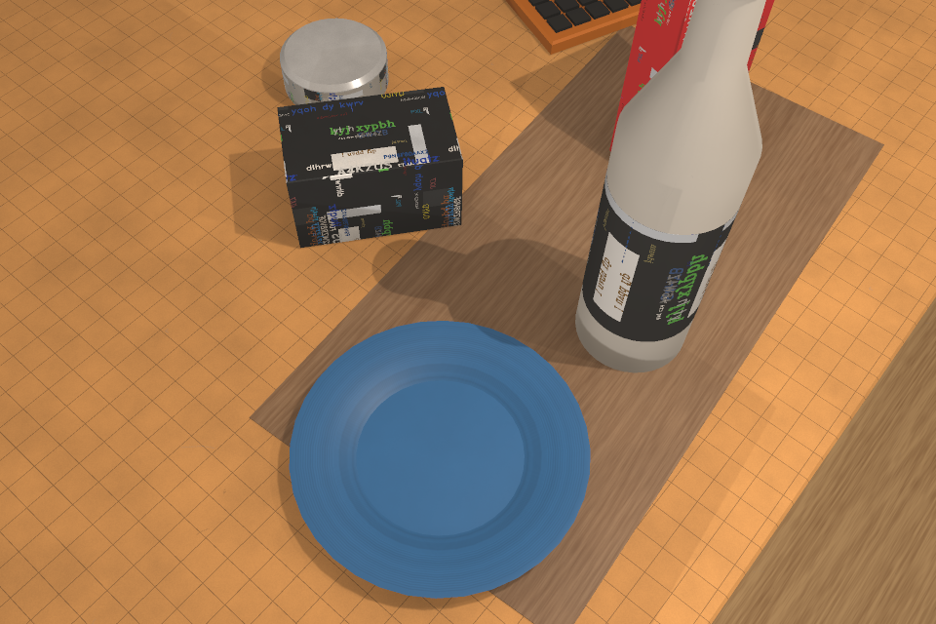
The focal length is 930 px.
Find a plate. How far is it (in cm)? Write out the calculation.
Location: (440, 459)
Endpoints: (290, 459), (589, 459)
Apparent span = 589 − 290 = 299 px
Actual span ≈ 18.3 cm
Distance from the camera = focal length × actual span / apparent span = 930 × 18.3 / 299 = 56.9 cm
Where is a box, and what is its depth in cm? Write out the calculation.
Location: (371, 166)
Endpoints: (285, 177), (461, 155)
Apparent span = √((461 − 285)² + (177 − 155)²) = 177 px
Actual span ≈ 11.8 cm
Distance from the camera = focal length × actual span / apparent span = 930 × 11.8 / 177 = 62.0 cm
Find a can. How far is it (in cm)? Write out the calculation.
Location: (333, 61)
Endpoints: (281, 65), (386, 52)
Apparent span = √((386 − 281)² + (65 − 52)²) = 106 px
Actual span ≈ 8.2 cm
Distance from the camera = focal length × actual span / apparent span = 930 × 8.2 / 106 = 71.9 cm
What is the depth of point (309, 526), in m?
0.545
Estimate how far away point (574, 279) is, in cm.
66.3
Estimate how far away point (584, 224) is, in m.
0.690
